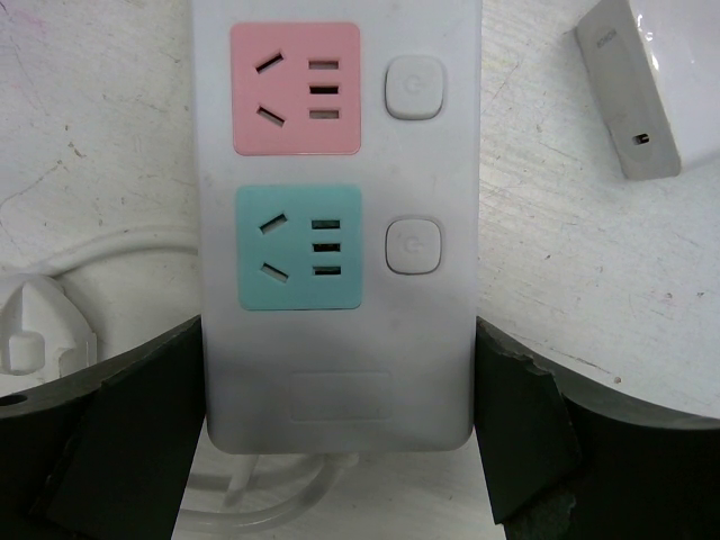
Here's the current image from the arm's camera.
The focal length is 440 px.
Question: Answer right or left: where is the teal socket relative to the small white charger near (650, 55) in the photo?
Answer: Left

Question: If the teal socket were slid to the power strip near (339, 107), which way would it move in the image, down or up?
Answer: Up

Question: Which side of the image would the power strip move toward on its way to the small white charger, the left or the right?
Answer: Right

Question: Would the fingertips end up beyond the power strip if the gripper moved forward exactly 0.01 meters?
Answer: No

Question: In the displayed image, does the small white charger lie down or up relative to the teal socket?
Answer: Up

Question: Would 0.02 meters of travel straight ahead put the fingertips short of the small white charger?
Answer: Yes

